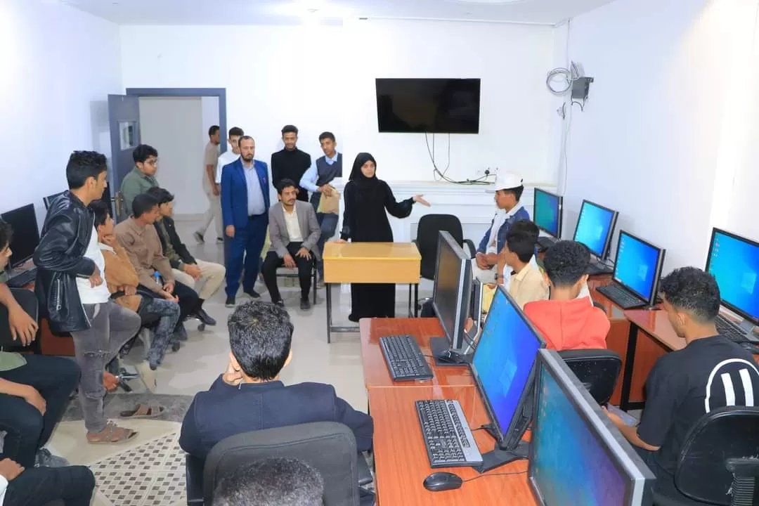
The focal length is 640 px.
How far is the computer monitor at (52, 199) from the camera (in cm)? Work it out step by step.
Edges: (42, 200), (64, 192)
True size ≈ 18.4 cm
Size in pixels = √((64 − 42)² + (200 − 192)²) = 23 px
Distance from the camera = focal length × true size / size in pixels = 640 × 18.4 / 23 = 512.0 cm
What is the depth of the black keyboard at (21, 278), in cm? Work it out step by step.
Edges: (7, 281), (36, 276)
True size ≈ 19.4 cm
Size in pixels = √((36 − 7)² + (281 − 276)²) = 29 px
Distance from the camera = focal length × true size / size in pixels = 640 × 19.4 / 29 = 428.1 cm
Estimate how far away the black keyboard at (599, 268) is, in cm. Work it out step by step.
Edges: (589, 267), (613, 267)
True size ≈ 16.9 cm
Size in pixels = 613 − 589 = 24 px
Distance from the camera = focal length × true size / size in pixels = 640 × 16.9 / 24 = 450.7 cm
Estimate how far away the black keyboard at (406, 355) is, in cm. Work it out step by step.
Edges: (379, 338), (432, 377)
True size ≈ 29.7 cm
Size in pixels = √((432 − 379)² + (377 − 338)²) = 66 px
Distance from the camera = focal length × true size / size in pixels = 640 × 29.7 / 66 = 288.0 cm
